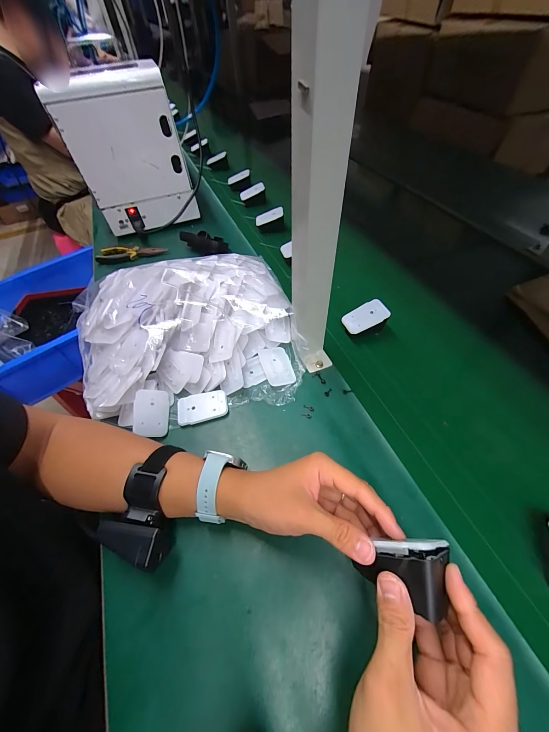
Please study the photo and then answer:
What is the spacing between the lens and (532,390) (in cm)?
39.1

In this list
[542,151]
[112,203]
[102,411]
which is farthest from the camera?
[542,151]

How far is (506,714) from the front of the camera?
0.492 feet

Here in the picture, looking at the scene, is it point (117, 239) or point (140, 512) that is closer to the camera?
point (140, 512)

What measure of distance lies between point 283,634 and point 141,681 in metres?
0.127

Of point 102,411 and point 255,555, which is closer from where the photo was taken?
point 255,555

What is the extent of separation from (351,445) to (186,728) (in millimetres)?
284

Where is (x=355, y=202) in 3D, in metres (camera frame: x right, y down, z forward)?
(0.355, -0.719, 1.236)

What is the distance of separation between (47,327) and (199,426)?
0.826 meters

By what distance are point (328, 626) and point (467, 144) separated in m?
1.671

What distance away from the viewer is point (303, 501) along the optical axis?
0.766 feet

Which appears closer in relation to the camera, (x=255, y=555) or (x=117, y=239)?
(x=255, y=555)

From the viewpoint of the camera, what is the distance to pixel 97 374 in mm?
408

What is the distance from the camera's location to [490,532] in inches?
11.81

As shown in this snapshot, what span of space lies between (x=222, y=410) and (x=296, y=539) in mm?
180

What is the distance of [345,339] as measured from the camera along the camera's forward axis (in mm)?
463

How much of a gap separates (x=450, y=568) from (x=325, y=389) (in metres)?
0.238

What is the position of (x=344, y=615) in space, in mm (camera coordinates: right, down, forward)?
(65, 233, 262)

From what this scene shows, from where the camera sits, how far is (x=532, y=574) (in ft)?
0.909

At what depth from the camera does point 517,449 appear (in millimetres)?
347

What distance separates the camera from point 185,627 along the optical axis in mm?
264

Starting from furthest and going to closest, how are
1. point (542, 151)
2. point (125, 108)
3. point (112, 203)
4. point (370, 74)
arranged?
1. point (370, 74)
2. point (542, 151)
3. point (112, 203)
4. point (125, 108)

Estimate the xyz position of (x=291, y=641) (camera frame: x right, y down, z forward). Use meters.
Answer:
(0.015, 0.248, 0.253)
